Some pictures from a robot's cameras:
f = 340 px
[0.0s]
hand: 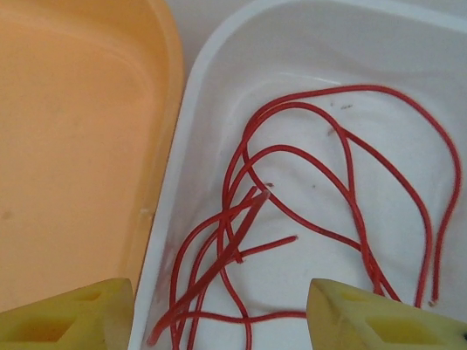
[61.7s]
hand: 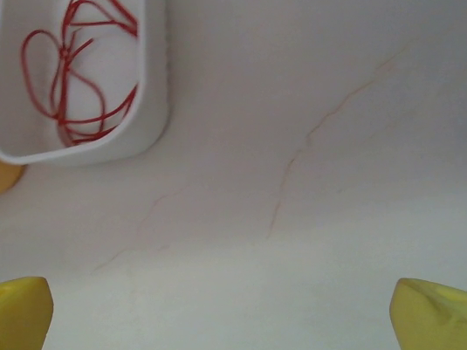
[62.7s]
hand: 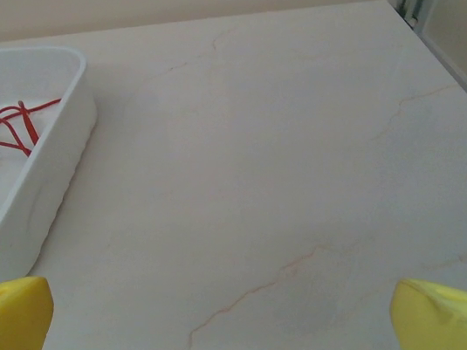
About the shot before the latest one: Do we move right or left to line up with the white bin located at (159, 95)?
left
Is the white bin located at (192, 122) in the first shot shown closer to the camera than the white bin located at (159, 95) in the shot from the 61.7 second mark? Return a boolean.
True
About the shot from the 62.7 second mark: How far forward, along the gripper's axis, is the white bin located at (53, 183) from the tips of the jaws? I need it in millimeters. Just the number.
158
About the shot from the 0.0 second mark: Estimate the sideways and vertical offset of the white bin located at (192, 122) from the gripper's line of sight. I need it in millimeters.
left 11, up 32
